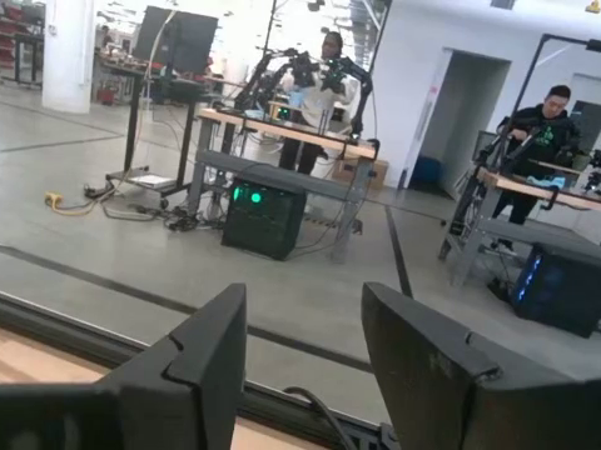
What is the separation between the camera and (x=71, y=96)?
480.0cm

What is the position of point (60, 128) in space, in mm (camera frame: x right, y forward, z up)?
(-2888, 4641, 1170)

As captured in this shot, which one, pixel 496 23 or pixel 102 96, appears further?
pixel 102 96

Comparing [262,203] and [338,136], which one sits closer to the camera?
[262,203]

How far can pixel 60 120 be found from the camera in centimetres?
487.8

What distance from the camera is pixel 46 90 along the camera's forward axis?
4.725 meters

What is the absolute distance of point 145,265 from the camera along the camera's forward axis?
2205 millimetres

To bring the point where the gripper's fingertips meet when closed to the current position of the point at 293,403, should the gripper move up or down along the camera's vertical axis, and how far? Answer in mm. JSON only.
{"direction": "down", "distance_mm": 123}

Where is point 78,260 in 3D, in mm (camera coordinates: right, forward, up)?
(-1190, 2073, -191)

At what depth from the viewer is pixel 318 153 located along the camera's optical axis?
3060mm

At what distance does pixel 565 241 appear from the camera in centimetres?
286.6

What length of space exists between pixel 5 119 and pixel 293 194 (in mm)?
3934

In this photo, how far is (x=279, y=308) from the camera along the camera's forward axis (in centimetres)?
212.8

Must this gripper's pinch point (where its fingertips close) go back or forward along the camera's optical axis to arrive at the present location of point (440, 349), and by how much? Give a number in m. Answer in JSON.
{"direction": "back", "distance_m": 0.040}

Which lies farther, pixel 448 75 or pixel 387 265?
pixel 448 75

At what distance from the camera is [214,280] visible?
2.244m

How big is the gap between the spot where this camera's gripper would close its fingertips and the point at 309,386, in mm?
1624

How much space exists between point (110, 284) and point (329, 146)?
1.544 m

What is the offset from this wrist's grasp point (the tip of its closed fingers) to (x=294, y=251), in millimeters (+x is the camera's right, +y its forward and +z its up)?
(-48, 2814, -174)

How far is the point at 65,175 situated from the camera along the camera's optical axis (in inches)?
128.29

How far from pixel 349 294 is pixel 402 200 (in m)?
3.056

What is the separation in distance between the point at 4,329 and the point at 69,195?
295.3 cm

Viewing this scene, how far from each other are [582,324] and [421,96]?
3248 millimetres

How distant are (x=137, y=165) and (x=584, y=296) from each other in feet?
11.524

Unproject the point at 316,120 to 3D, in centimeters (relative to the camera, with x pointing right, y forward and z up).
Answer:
(10.4, 289.5, 73.9)

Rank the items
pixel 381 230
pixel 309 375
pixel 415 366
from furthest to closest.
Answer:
pixel 381 230, pixel 309 375, pixel 415 366

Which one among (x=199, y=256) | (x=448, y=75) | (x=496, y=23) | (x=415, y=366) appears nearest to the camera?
(x=415, y=366)
